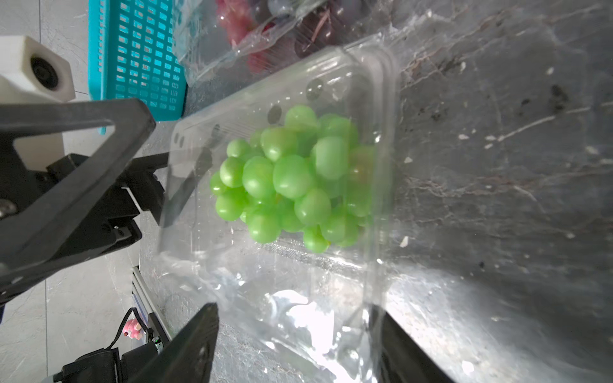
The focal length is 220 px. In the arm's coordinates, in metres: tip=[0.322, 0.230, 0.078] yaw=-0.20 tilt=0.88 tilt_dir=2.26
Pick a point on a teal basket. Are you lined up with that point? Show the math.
Teal basket: at (132, 68)
Spot straight below the gripper: (363, 277)
Error right in the image: about -0.269 m
Error up in the image: about 0.205 m
Image right, in the arm's axes = (cos(yaw), sin(yaw)) = (cos(-0.20), sin(-0.20)) = (0.980, -0.199)
Image up, in the arm's axes = (-sin(yaw), cos(yaw)) = (0.199, 0.980)
Move = error right * image right + error up * image up = -0.269 * (0.980, -0.199) + 0.205 * (0.199, 0.980) = (-0.223, 0.254) m
New position = tip + move = (0.322, 0.230) + (-0.223, 0.254) = (0.099, 0.484) m
Length of the move = sqrt((-0.223)^2 + 0.254^2) = 0.338 m
Lined up (within 0.02 m)? 0.338 >= 0.02, so no
